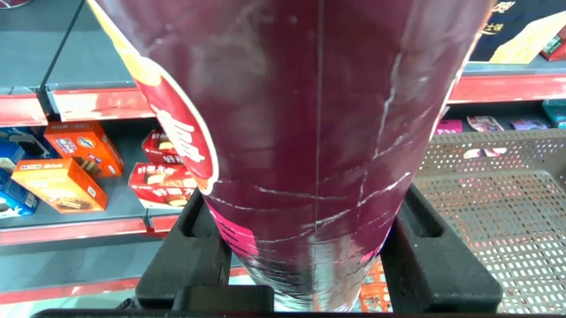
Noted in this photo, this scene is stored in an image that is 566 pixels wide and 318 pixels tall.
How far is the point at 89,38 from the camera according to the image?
401 millimetres

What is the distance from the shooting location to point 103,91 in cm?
35.9

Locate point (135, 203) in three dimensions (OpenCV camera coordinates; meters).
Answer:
(-0.353, 0.110, 0.704)

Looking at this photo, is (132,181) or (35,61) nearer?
(35,61)

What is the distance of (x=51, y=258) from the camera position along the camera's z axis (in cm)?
94.8

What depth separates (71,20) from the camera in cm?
42.0

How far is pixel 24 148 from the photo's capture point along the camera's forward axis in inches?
27.24

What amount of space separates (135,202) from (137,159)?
113 millimetres

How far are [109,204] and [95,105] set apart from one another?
1.370 feet

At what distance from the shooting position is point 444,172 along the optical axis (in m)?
0.496

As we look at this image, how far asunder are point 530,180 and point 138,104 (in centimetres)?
63.1

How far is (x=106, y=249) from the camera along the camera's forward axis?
0.974m

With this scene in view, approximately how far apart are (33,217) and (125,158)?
236 millimetres

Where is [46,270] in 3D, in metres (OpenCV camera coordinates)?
(-0.755, 0.363, 0.930)

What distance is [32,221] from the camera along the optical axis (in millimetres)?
671

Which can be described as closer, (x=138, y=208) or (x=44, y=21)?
(x=44, y=21)

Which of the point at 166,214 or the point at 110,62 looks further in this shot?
the point at 166,214
